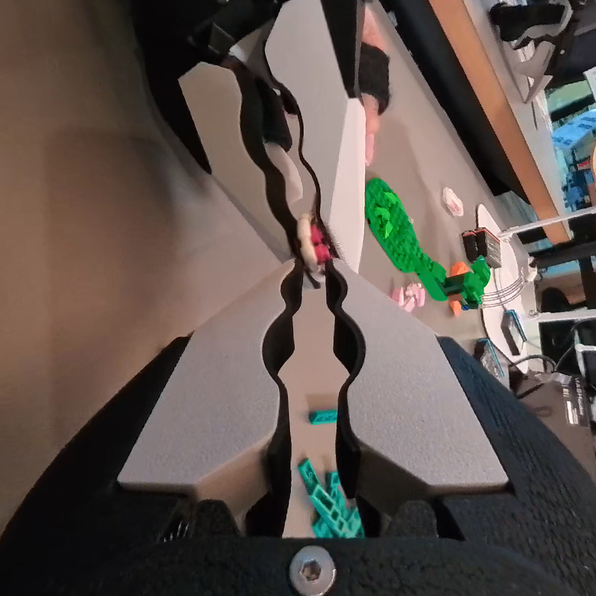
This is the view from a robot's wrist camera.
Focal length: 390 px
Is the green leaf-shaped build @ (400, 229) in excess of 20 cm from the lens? Yes.
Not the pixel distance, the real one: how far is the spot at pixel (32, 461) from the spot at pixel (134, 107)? approx 16.0 cm
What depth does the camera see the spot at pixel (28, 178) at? Approximately 15.7 cm.
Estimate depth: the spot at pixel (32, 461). The camera is 13.8 cm from the spot at pixel (32, 461).
